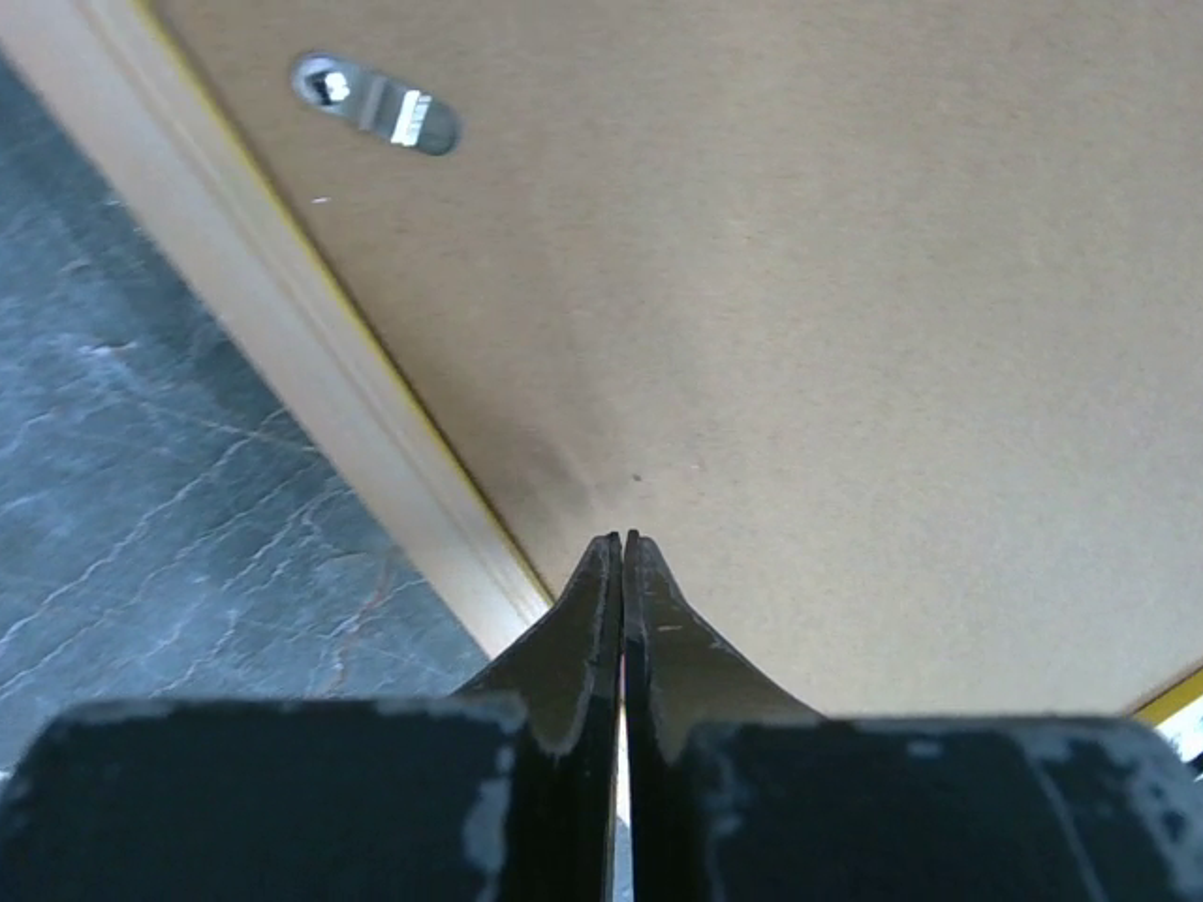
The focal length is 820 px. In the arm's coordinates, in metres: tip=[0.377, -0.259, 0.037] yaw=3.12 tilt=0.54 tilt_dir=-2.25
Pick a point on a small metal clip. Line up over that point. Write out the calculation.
Small metal clip: pixel (391, 111)
Spot straight below the gripper: (596, 510)
Gap right in the image ≈ -0.032 m
Gap up in the image ≈ 0.074 m
Image right, in the arm's axes = (cos(yaw), sin(yaw)) = (cos(3.12), sin(3.12)) = (-1.000, 0.022)
Image up, in the arm's axes = (-sin(yaw), cos(yaw)) = (-0.022, -1.000)
Move = gap right · image right + gap up · image up = -0.032 · (-1.000, 0.022) + 0.074 · (-0.022, -1.000) = (0.030, -0.075) m
New position = tip + move = (0.377, -0.259) + (0.030, -0.075) = (0.407, -0.334) m
Length of the move = √(0.030² + (-0.075)²) = 0.081 m
Already lined up (within 0.02 m)? 0.081 ≥ 0.02, so no
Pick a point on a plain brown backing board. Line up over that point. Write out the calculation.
Plain brown backing board: pixel (895, 295)
Spot straight below the gripper: (596, 510)
Gap right in the image ≈ 0.063 m
Gap up in the image ≈ 0.038 m
Image right, in the arm's axes = (cos(yaw), sin(yaw)) = (cos(3.12), sin(3.12)) = (-1.000, 0.022)
Image up, in the arm's axes = (-sin(yaw), cos(yaw)) = (-0.022, -1.000)
Move = gap right · image right + gap up · image up = 0.063 · (-1.000, 0.022) + 0.038 · (-0.022, -1.000) = (-0.064, -0.037) m
New position = tip + move = (0.377, -0.259) + (-0.064, -0.037) = (0.313, -0.296) m
Length of the move = √((-0.064)² + (-0.037)²) = 0.074 m
Already lined up (within 0.02 m)? 0.074 ≥ 0.02, so no
